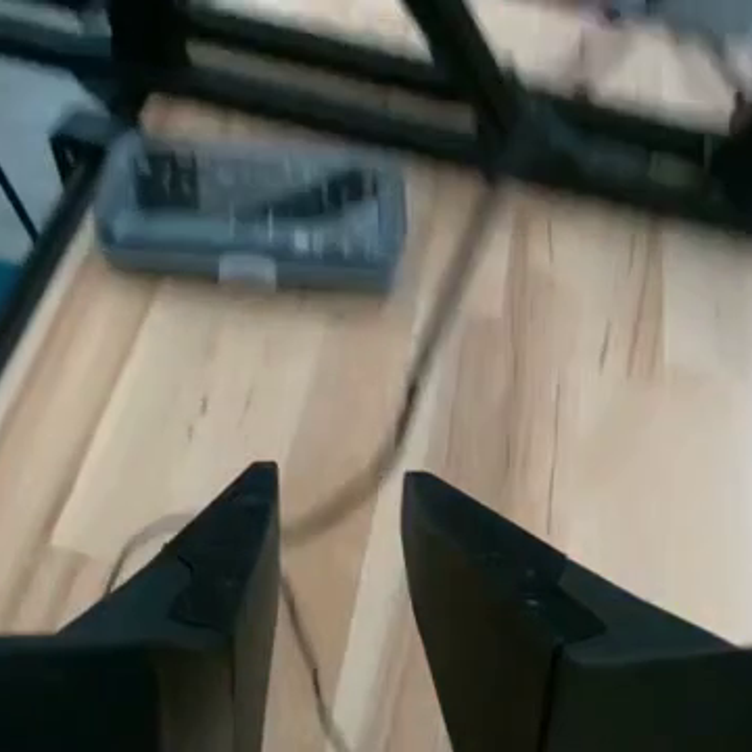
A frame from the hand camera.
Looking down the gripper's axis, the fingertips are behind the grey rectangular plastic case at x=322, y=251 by 240 millimeters.
